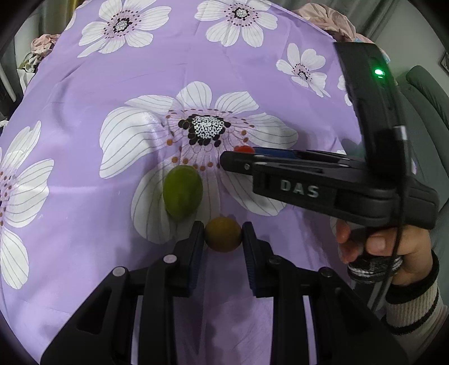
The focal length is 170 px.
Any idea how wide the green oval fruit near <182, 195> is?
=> about 3.2 cm
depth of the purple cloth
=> about 22.5 cm
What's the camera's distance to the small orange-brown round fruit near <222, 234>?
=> about 10.9 cm
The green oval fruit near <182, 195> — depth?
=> about 12.2 cm
